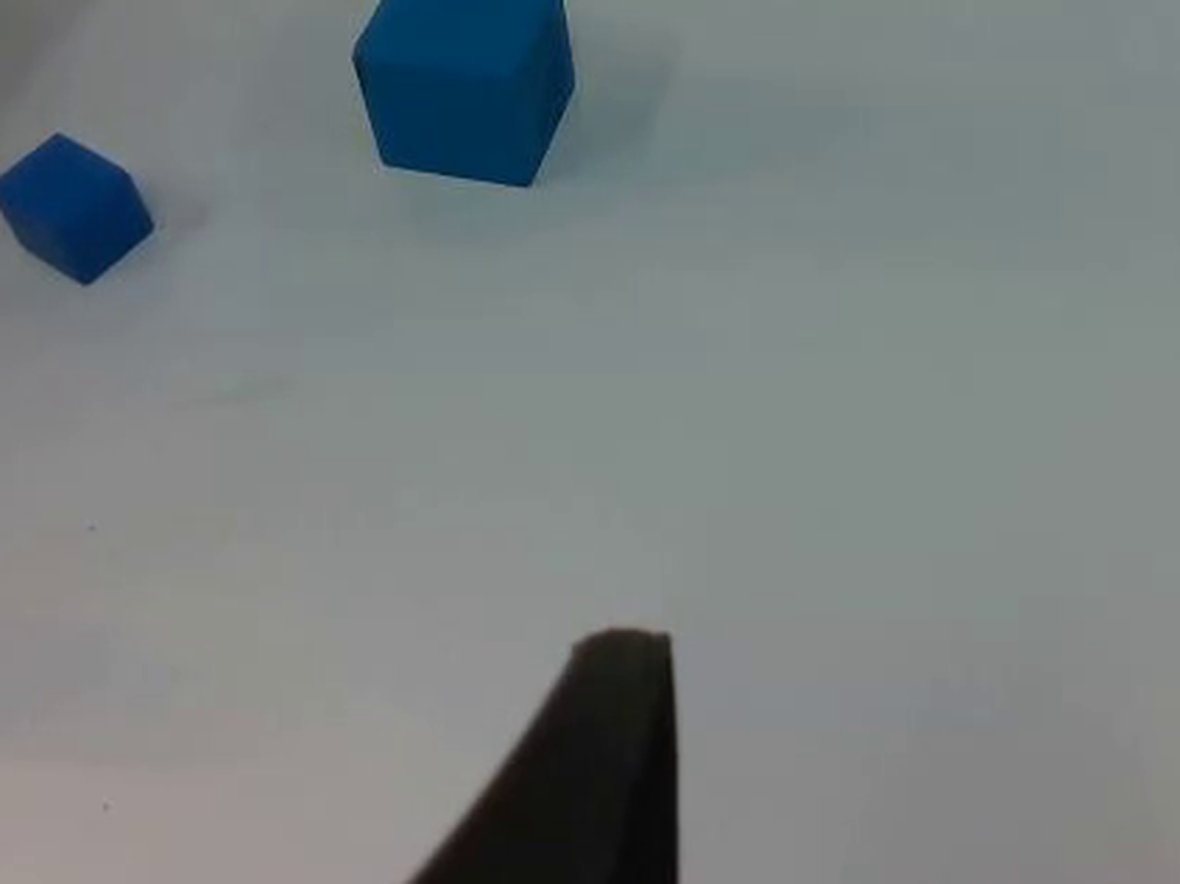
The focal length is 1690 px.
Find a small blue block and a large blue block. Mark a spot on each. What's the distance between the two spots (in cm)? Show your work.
Small blue block: at (71, 207), depth ≈ 49.6 cm
Large blue block: at (464, 71), depth ≈ 49.6 cm
Offset in the image plane ≈ 12.0 cm
Depth offset = 49.6 − 49.6 = 0.0 cm
Total distance = √(offset in the image plane² + depth offset²) = √(12.0² + 0.0²) = 12.0 cm
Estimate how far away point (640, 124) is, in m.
0.550
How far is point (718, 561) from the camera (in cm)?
44.4
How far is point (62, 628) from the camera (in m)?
0.438
